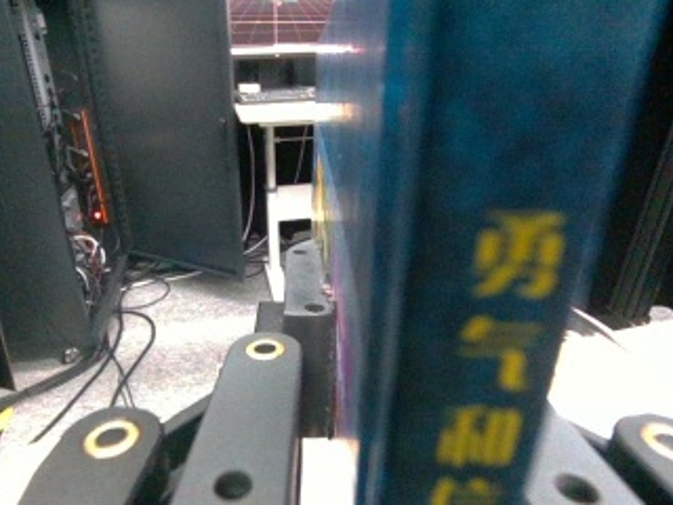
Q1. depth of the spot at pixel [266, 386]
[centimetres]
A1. 7.0 centimetres or so.

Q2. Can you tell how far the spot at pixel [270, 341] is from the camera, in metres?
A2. Around 0.080 metres.

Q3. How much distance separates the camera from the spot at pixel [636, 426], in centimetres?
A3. The camera is 6.8 centimetres from the spot at pixel [636, 426].

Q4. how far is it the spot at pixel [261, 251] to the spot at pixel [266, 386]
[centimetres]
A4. I'd say 184.6 centimetres.

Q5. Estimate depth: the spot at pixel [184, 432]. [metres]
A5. It's 0.070 metres away.

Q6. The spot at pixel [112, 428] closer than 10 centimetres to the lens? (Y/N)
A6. Y

